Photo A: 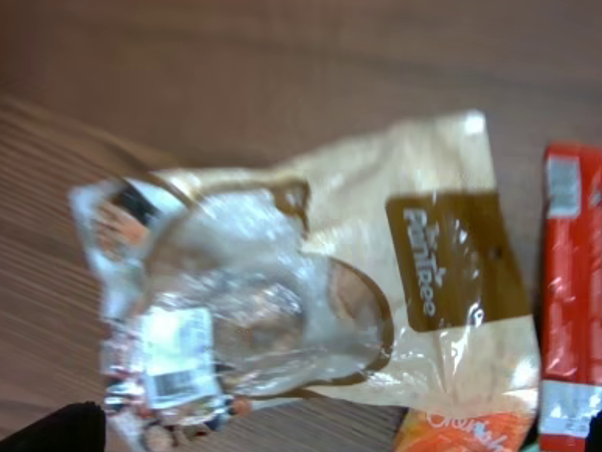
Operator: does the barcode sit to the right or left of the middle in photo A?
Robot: right
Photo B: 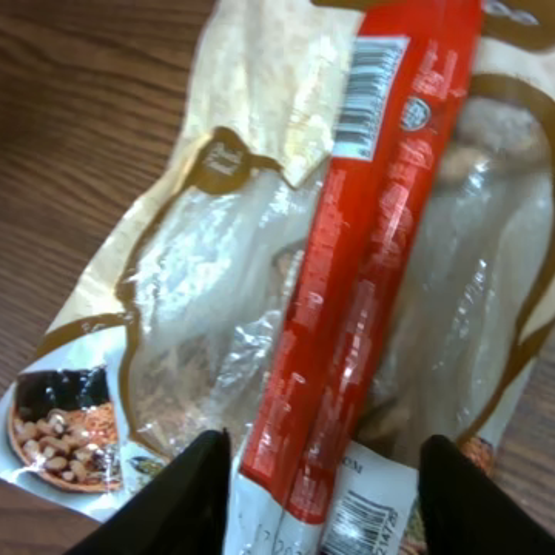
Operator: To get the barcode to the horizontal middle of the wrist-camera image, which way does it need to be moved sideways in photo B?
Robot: left
